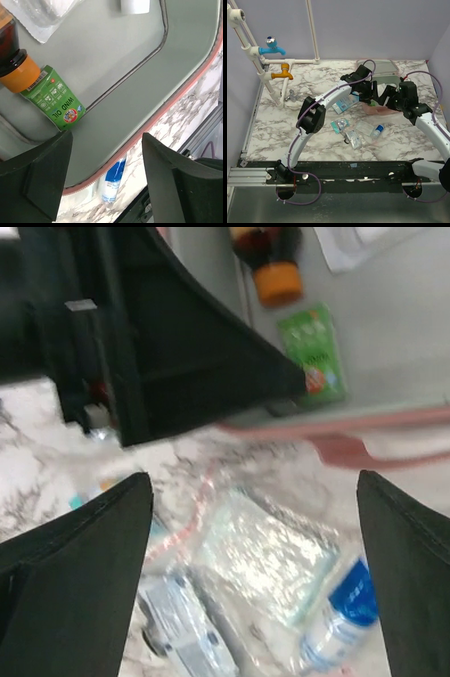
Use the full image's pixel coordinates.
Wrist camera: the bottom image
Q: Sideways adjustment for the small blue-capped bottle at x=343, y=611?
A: Approximately 50 mm to the right.
